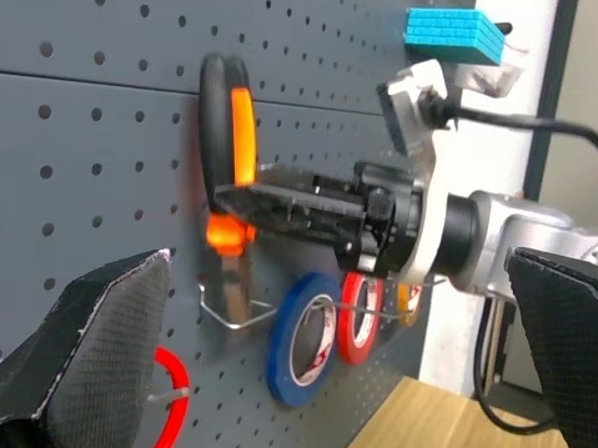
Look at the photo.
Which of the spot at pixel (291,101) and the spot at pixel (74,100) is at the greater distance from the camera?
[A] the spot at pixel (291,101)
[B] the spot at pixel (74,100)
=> [A]
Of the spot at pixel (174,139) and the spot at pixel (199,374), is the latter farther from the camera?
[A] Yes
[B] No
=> [A]
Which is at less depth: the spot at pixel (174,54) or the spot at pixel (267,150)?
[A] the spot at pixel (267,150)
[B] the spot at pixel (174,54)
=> [B]
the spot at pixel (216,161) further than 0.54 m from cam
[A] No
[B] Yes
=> [A]
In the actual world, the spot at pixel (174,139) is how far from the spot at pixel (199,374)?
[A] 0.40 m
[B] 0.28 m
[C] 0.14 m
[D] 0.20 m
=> [C]
